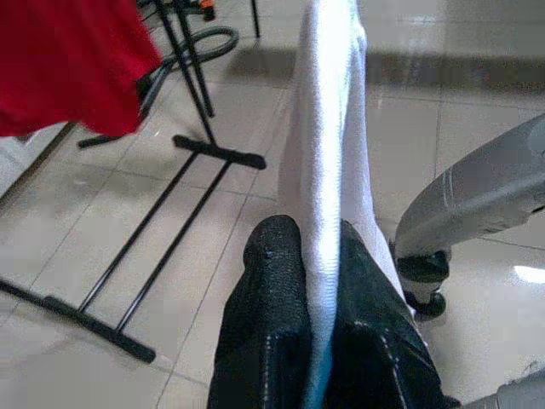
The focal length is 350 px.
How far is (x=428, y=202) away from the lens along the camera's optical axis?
1.599ft

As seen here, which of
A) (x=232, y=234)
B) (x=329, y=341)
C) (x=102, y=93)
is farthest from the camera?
(x=232, y=234)

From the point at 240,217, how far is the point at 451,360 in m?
0.641

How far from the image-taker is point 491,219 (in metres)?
0.418

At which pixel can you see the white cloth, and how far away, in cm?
(328, 171), 6.9 cm

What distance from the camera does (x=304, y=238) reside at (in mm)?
68

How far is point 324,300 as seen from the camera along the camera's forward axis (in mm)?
62

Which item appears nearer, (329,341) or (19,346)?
(329,341)

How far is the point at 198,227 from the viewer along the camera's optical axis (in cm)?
102.7

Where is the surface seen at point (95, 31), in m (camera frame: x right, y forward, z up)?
(-0.343, 0.652, 0.329)

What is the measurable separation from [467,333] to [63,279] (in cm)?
106.1

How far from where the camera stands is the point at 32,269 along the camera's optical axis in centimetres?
100.9

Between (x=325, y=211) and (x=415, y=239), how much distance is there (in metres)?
0.513

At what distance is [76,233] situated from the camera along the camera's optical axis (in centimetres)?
106.3

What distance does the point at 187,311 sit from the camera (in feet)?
2.910

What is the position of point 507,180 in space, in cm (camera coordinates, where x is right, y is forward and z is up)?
(25.2, 37.7, 2.7)

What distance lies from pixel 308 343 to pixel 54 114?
83.3 centimetres

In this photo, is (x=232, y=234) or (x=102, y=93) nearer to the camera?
(x=102, y=93)
